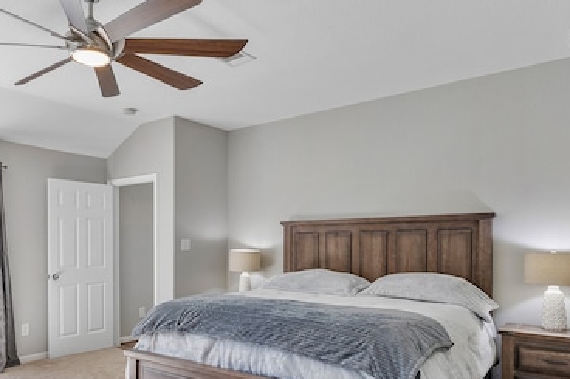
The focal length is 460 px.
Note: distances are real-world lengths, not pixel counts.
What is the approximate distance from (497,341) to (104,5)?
3.74 meters

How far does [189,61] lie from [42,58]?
3.60 ft

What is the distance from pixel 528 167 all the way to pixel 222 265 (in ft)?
10.5

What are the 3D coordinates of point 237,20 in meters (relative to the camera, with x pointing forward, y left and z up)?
(3.02, 0.31, 1.04)

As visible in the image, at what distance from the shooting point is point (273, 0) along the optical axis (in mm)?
2822

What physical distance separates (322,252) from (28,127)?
329 centimetres

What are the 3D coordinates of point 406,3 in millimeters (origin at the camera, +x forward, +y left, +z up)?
(2934, -678, 1055)

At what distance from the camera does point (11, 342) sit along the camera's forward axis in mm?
4312

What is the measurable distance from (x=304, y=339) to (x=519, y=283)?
2228mm

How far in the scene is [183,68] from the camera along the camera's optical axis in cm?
374

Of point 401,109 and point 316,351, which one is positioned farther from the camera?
point 401,109

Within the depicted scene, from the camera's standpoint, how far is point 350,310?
9.42 feet

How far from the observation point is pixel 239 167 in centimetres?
553

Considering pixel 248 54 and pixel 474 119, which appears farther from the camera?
pixel 474 119

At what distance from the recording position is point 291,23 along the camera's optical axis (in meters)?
3.11

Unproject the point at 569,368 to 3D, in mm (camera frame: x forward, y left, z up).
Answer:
(3174, -1849, -1198)

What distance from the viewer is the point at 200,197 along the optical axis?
5179 millimetres

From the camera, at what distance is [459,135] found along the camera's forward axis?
427cm

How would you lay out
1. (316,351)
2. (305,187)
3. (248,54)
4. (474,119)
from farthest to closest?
(305,187) > (474,119) > (248,54) > (316,351)

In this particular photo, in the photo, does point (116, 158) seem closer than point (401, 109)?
No

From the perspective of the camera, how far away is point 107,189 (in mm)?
5434

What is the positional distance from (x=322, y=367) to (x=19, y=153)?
13.5 ft

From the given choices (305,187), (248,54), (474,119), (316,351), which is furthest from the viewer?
(305,187)
